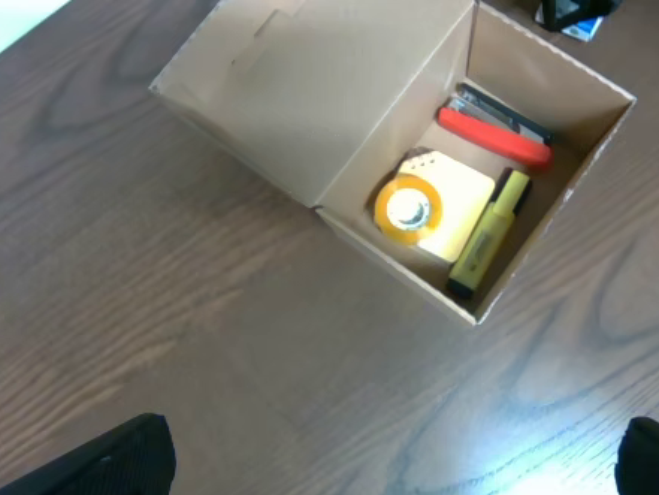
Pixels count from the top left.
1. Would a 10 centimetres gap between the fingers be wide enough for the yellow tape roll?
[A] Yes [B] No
A
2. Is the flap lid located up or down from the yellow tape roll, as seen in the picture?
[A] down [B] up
B
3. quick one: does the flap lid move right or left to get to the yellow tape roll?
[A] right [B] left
A
